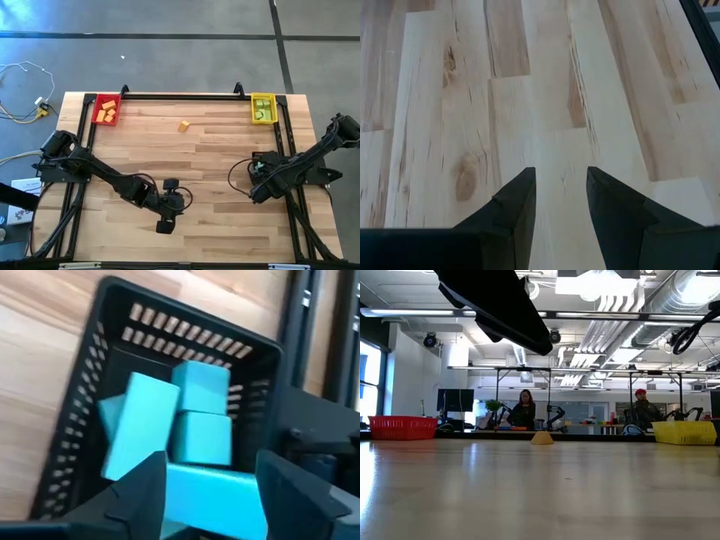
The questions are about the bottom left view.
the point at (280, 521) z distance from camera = 8.2 cm
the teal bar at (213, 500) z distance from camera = 13.5 cm
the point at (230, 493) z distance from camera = 13.6 cm
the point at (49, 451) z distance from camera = 12.3 cm
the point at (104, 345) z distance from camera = 17.6 cm
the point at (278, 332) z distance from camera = 23.9 cm
